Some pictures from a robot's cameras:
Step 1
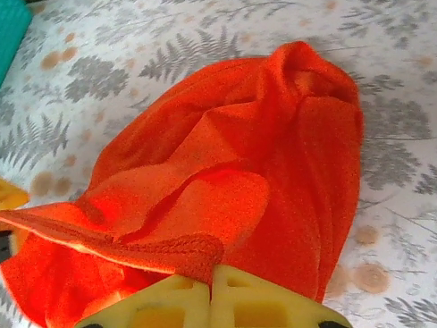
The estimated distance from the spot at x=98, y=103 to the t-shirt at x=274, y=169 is 31.5 cm.
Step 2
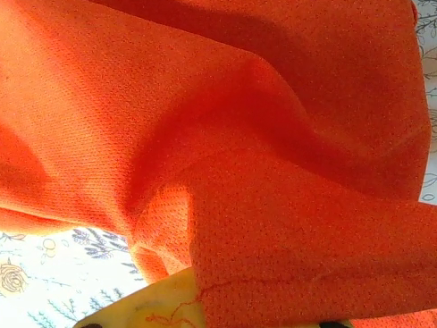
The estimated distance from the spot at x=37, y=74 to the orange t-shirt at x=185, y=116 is 6.8 cm.
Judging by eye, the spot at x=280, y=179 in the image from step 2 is 10.7 cm from the camera.
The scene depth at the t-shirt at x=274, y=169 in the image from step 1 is 34.4 cm.
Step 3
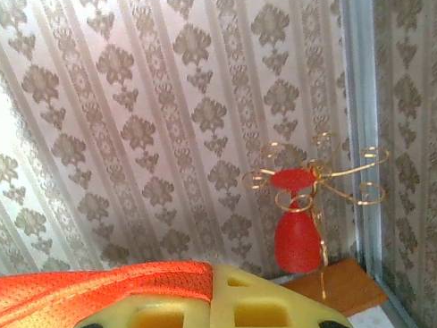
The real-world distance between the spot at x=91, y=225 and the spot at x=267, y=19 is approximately 54.6 cm.
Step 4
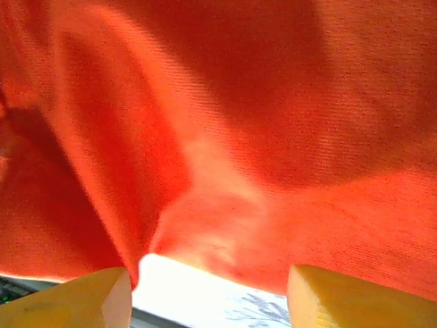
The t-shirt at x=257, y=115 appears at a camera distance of 11.2 cm.
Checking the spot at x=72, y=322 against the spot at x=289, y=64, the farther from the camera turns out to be the spot at x=289, y=64.
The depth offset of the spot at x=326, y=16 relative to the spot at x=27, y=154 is -7.2 cm.
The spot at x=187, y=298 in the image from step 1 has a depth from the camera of 7.3 cm.
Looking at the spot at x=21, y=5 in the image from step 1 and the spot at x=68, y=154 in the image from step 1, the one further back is the spot at x=21, y=5 in the image from step 1.
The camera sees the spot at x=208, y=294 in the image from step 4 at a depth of 24.0 cm.
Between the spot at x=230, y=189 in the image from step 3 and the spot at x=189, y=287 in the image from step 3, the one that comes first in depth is the spot at x=189, y=287 in the image from step 3.
